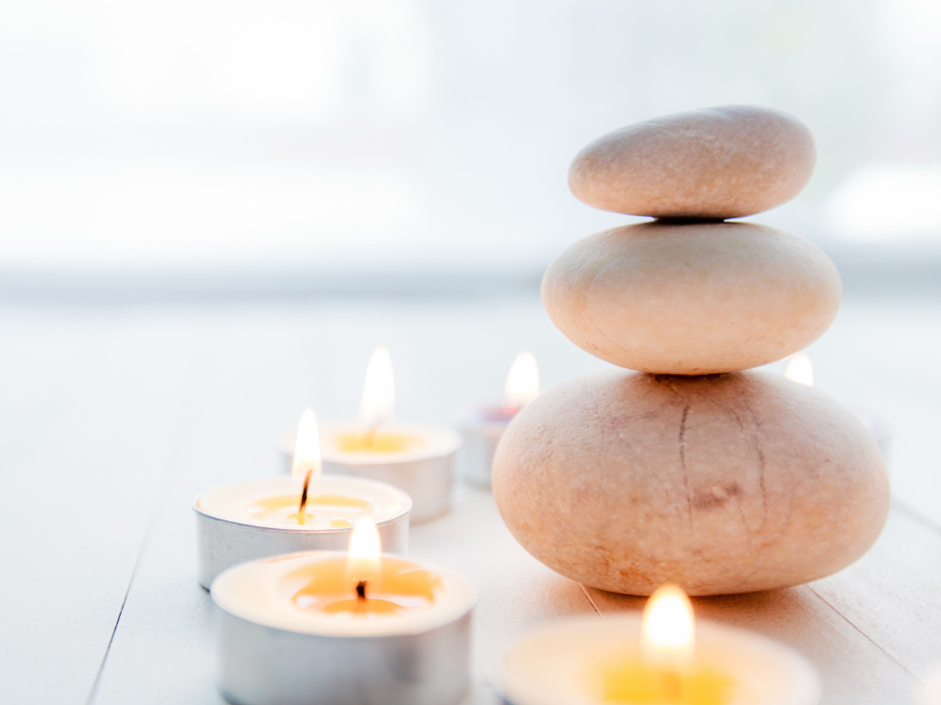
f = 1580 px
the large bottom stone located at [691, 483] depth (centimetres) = 25
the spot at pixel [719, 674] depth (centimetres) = 21
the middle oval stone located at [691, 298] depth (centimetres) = 24
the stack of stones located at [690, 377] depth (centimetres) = 26
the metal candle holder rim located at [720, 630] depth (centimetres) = 21
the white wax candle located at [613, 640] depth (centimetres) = 21
